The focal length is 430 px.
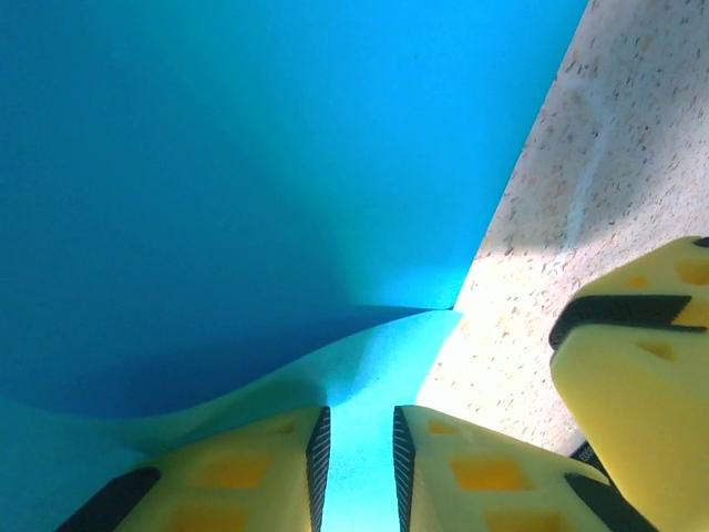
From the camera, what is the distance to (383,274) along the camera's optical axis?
8.3 centimetres

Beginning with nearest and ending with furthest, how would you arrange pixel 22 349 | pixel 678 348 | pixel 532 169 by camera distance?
1. pixel 22 349
2. pixel 678 348
3. pixel 532 169

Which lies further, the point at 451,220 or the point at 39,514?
the point at 451,220

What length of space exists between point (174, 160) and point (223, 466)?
4.6cm

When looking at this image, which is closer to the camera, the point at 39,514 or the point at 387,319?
the point at 39,514

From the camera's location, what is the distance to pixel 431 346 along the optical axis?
4.24 inches

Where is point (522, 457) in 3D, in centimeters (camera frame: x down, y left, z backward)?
(3.0, -2.6, -6.6)

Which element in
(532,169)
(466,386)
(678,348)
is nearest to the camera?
(678,348)

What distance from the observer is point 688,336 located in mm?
76

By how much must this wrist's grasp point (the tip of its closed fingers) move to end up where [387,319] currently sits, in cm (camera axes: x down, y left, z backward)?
(-2.3, -0.6, 0.3)

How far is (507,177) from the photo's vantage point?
0.095m

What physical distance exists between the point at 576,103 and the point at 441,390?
0.274 feet

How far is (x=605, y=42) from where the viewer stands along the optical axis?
0.314 feet

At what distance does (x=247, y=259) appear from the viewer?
62mm

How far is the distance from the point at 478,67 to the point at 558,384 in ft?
0.215

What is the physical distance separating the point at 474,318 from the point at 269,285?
0.229 ft

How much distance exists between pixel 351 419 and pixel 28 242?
7.5 cm

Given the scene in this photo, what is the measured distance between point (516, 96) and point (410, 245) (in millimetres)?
36

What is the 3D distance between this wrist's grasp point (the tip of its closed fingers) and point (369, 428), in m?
0.014

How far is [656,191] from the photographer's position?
167 millimetres

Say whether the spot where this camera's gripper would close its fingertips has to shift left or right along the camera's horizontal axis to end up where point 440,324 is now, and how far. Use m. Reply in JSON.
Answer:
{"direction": "right", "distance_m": 0.020}

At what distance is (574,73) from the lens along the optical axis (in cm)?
9.4

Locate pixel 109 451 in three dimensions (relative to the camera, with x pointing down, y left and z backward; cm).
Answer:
(2.7, 3.6, -6.3)

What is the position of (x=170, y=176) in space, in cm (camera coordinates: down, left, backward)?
(-1.0, 2.2, -5.0)

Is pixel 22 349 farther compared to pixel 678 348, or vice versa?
pixel 678 348

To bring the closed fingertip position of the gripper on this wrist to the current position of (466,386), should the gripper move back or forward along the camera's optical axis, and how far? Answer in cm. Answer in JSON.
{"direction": "forward", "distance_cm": 4.4}

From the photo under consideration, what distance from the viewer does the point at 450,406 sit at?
0.136 meters
